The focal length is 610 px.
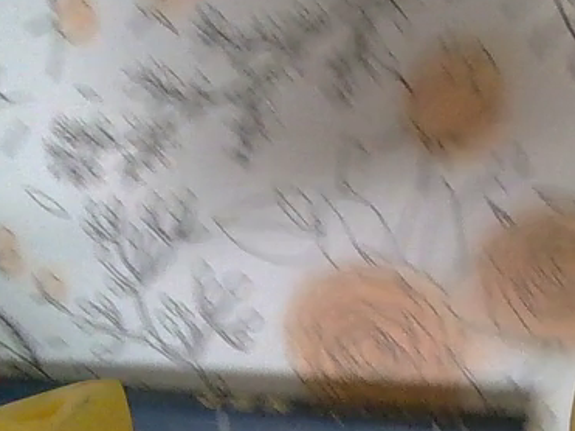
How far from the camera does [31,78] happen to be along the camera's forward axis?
0.156 m

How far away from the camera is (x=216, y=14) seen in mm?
129

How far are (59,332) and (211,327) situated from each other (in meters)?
0.049

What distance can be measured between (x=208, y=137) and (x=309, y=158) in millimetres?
25

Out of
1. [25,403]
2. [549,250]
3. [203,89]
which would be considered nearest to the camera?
[25,403]

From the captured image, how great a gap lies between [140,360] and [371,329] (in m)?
0.064

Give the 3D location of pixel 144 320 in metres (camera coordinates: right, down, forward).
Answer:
(-0.035, 0.026, 0.156)

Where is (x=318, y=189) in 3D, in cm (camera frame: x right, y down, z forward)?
(0.7, -0.5, 12.7)

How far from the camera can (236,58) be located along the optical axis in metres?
0.129

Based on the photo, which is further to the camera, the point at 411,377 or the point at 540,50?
the point at 411,377

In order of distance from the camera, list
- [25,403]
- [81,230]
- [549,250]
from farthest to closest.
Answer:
[81,230]
[549,250]
[25,403]

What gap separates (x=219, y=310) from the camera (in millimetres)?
146

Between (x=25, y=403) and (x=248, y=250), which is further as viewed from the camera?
(x=248, y=250)

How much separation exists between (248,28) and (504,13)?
5.3cm

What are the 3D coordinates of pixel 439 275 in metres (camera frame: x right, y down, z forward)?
(0.030, 0.012, 0.119)

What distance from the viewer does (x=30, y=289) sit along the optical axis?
0.566 ft

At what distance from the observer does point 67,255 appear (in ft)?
0.537

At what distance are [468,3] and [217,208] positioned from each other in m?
0.070

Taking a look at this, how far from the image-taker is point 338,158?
0.124m

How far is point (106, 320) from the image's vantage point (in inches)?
6.39

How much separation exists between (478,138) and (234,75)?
5.4cm

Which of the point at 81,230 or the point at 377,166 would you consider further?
the point at 81,230

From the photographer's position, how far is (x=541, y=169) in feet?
0.349
